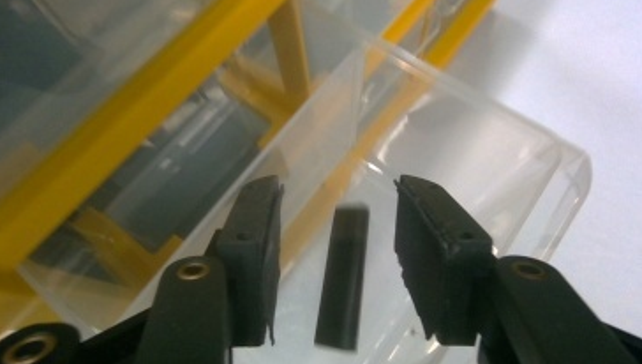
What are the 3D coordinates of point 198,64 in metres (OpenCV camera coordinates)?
(-0.035, -0.034, 0.108)

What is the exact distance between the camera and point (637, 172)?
12.26 inches

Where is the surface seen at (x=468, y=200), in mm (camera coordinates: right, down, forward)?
(116, 15, 307)

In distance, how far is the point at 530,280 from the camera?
0.070 m

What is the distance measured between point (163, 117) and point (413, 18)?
0.590ft

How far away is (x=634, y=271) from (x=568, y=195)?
0.066 m

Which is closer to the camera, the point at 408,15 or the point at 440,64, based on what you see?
the point at 408,15

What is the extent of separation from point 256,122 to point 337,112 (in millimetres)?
77

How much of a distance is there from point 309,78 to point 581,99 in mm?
282

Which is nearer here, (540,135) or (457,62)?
(540,135)

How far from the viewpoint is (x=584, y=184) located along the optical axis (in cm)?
30.7

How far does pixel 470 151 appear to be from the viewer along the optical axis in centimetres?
32.3

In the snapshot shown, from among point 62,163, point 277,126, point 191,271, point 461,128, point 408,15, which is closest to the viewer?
point 191,271

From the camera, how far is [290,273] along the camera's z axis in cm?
29.0

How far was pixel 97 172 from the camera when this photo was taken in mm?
98

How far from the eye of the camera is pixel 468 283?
0.252 ft

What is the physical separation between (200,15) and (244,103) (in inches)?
4.16

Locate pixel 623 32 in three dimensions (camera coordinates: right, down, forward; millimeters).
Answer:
(276, -136, 362)

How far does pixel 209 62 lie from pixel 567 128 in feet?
1.058

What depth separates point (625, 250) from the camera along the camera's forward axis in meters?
0.289

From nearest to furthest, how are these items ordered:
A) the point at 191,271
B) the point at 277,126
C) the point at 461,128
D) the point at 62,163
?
1. the point at 191,271
2. the point at 62,163
3. the point at 277,126
4. the point at 461,128

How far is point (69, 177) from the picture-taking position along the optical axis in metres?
0.093

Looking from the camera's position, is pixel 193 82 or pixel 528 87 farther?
pixel 528 87
